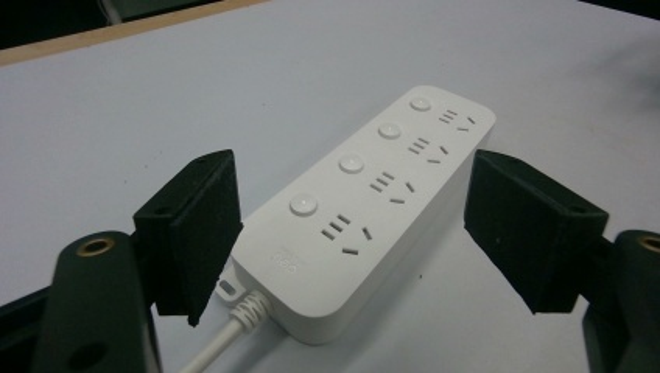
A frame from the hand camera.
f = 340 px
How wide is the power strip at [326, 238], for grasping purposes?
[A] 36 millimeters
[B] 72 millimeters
[B] 72 millimeters
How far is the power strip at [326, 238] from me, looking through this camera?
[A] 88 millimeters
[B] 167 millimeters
[B] 167 millimeters
